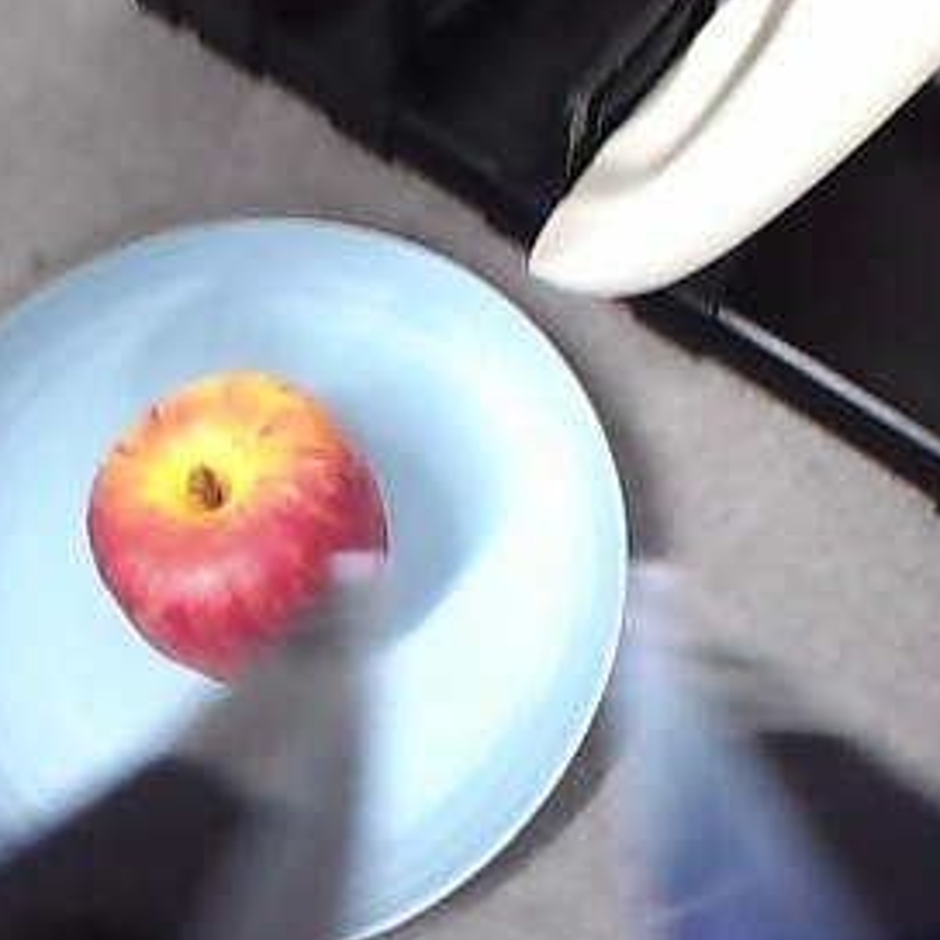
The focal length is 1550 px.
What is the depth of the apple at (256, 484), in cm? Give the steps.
Physical size ≈ 6.7 cm
Opposite edges: (120, 607), (334, 415)
Size in the image = sqrt((334 - 120)^2 + (607 - 415)^2) = 288 px
Distance from the camera = focal length * physical size / size in the image = 1550 * 6.7 / 288 = 36.1 cm
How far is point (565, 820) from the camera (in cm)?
39.6
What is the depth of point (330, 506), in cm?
36.5
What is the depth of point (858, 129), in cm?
31.8
